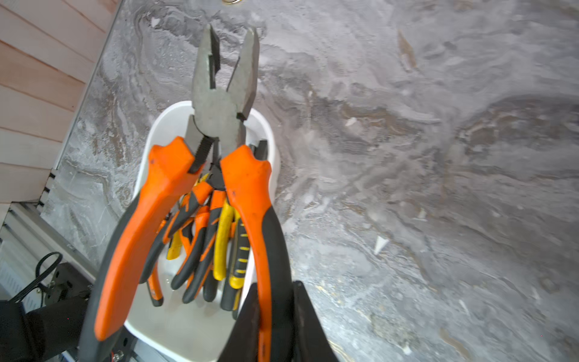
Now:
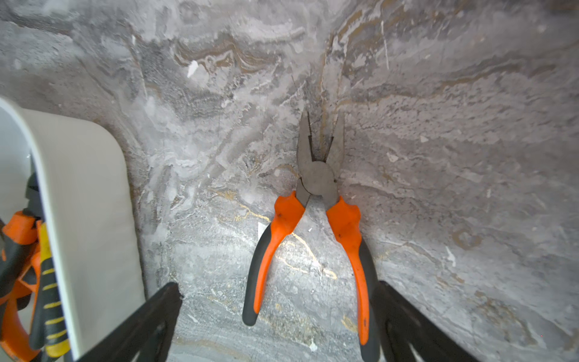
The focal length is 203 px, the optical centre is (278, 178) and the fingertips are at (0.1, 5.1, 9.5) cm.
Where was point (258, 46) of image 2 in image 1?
[405, 121]
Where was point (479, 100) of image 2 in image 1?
out of view
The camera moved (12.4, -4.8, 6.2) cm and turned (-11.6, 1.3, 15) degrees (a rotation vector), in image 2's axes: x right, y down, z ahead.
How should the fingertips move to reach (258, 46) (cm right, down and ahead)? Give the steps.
In image 1: (405, 121)
Lens distortion: small
Without the rotation = (405, 121) rotated by (11.6, -1.3, -15) degrees = (385, 40)
Disparity in x = 385 - 258 = 127 px
Pixels from centre = 385 - 278 = 107 px
Depth = (focal length × move right - pixels from centre × move ahead) / disparity = (203 × 12.4 - 107 × 6.2) / 127 = (2517.2 - 663.4) / 127 = 1853.8 / 127 = 14.6 cm
Right of the camera ≈ -1.5 cm
Down from the camera ≈ -8.9 cm
Offset = (right, down, depth) - fingertips = (-1.5, -8.9, 14.6) - (0.1, 5.1, 9.5) = (-1.6, -14.0, 5.1) cm
Would the fingertips close on that exact spot? no
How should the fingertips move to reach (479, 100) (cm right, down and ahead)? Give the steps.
In image 1: out of view, so can't triangulate
Depth by eye ≈ 11.4 cm
Right of the camera ≈ 11.3 cm
Down from the camera ≈ -4.1 cm
Offset = (right, down, depth) - fingertips = (11.3, -4.1, 11.4) - (0.1, 5.1, 9.5) = (11.2, -9.2, 1.9) cm
Would the fingertips close on that exact spot? no
